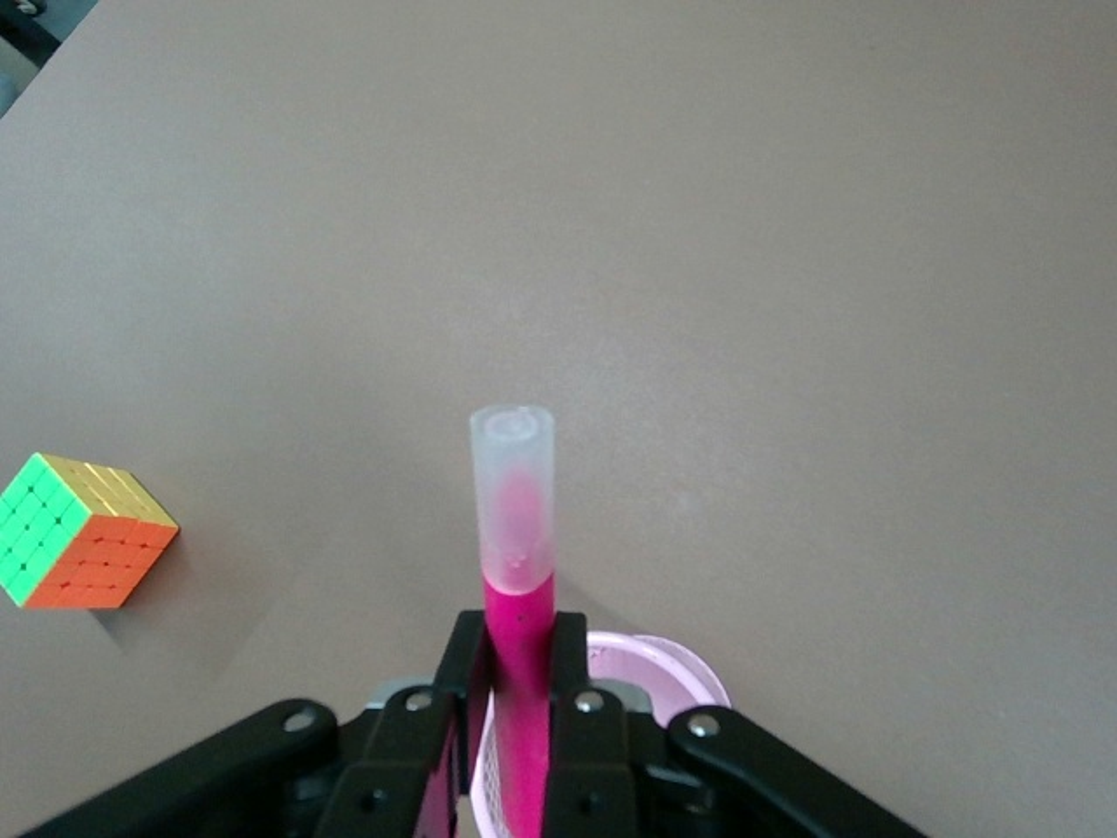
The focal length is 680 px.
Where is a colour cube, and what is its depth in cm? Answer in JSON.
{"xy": [82, 531], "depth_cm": 34.7}
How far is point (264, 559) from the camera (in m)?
0.379
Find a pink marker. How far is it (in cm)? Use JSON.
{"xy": [513, 437], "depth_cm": 13.6}
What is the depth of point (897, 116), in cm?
35.1
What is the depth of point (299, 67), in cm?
47.2
